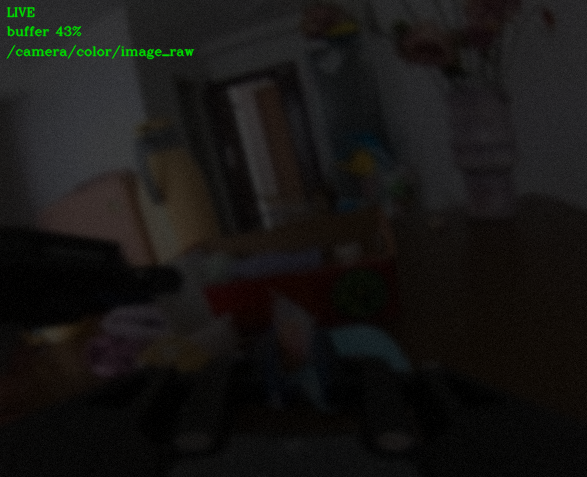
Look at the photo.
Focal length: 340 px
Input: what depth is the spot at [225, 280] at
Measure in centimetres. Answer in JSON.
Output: {"estimate_cm": 53}
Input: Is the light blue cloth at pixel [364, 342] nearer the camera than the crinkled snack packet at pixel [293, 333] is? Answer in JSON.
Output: {"estimate": false}
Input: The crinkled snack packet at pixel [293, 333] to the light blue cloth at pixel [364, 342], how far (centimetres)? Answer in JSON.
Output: {"estimate_cm": 12}
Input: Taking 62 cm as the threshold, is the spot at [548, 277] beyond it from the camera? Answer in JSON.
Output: {"estimate": false}
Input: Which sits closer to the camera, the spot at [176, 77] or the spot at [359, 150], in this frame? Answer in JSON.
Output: {"estimate": "spot at [359, 150]"}
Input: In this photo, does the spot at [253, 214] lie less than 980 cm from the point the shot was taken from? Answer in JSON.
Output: {"estimate": true}
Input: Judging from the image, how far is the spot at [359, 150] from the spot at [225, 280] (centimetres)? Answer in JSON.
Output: {"estimate_cm": 244}
